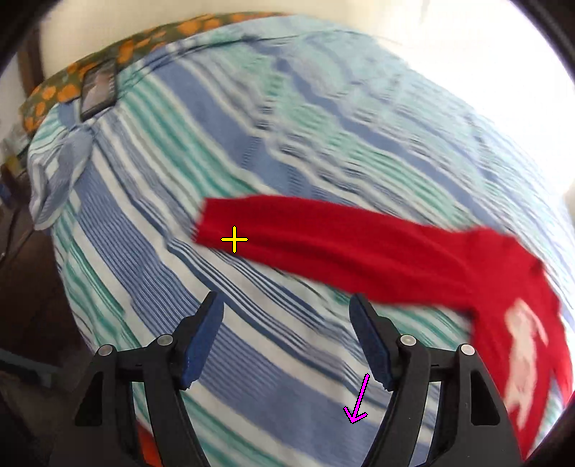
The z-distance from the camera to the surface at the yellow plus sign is 9 in.
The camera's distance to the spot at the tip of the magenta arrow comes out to 6 in.
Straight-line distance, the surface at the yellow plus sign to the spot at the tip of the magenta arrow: 9 in.
